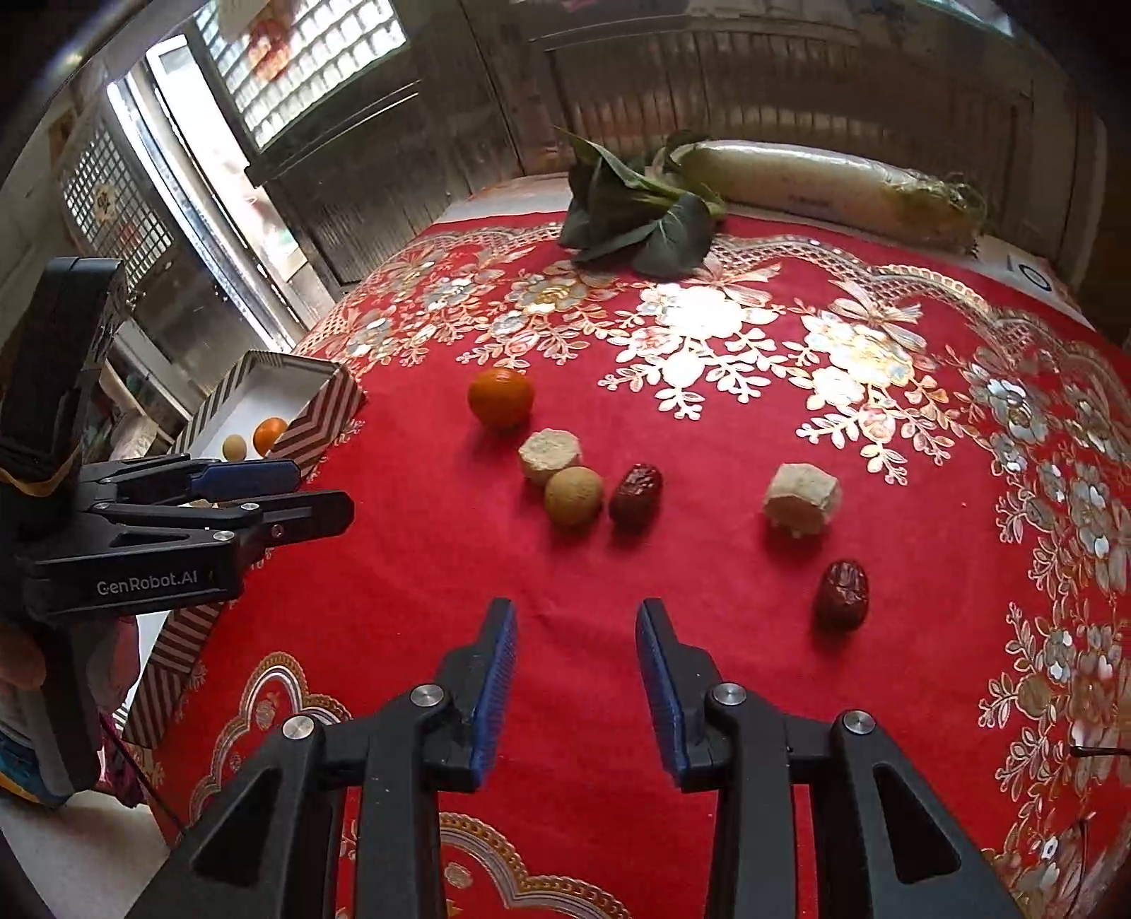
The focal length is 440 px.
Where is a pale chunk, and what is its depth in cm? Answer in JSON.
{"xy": [550, 454], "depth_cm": 19.6}
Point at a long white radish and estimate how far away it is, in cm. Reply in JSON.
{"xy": [828, 188], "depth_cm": 24.4}
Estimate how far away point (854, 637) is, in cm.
13.4
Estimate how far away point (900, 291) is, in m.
0.21
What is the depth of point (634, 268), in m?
0.28
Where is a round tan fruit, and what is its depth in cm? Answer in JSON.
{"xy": [575, 497], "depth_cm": 17.7}
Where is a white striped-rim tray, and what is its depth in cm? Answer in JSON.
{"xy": [320, 414], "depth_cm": 25.5}
